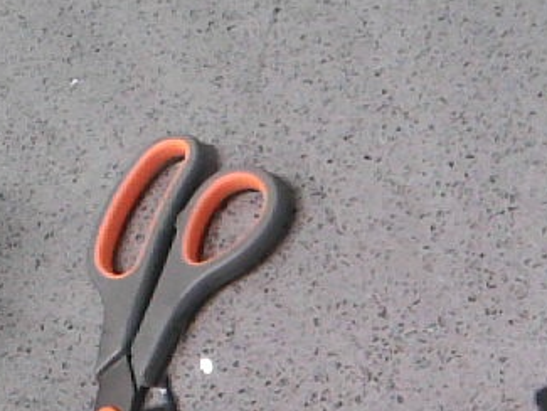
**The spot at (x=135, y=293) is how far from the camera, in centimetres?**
31.7

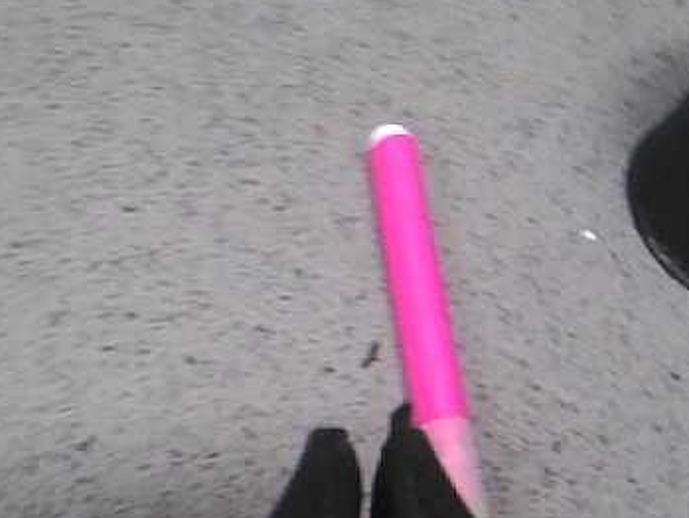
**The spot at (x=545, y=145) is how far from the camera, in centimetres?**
33.0

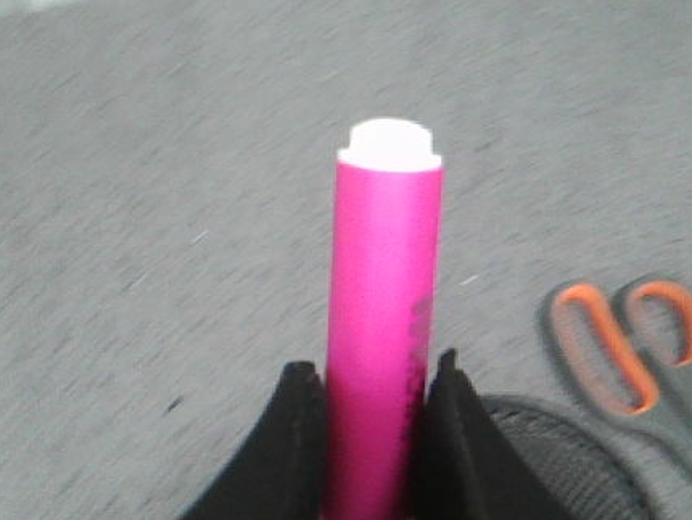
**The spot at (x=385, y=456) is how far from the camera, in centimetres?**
10.6

